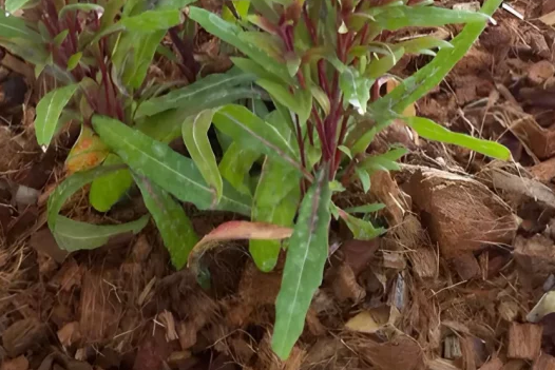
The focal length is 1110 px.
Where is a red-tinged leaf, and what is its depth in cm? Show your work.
Position in the image: (236, 235)
Opposite edges: (190, 251), (289, 227)
Span in pixels = sqrt((289 - 190)^2 + (251 - 227)^2) = 102 px
Physical span ≈ 4.0 cm
Depth = focal length * physical span / span in pixels = 1110 * 4.0 / 102 = 43.5 cm
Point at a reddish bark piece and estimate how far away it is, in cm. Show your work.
Position in the image: (460, 213)
Opposite edges: (406, 186), (512, 240)
Span in pixels = sqrt((512 - 406)^2 + (240 - 186)^2) = 119 px
Physical span ≈ 5.3 cm
Depth = focal length * physical span / span in pixels = 1110 * 5.3 / 119 = 49.4 cm
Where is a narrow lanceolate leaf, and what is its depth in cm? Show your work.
Position in the image: (303, 265)
Opposite edges: (282, 357), (324, 170)
Span in pixels = sqrt((324 - 282)^2 + (357 - 170)^2) = 192 px
Physical span ≈ 7.4 cm
Depth = focal length * physical span / span in pixels = 1110 * 7.4 / 192 = 42.8 cm
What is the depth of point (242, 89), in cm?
47.3
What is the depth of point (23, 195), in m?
0.52
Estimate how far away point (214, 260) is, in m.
0.49
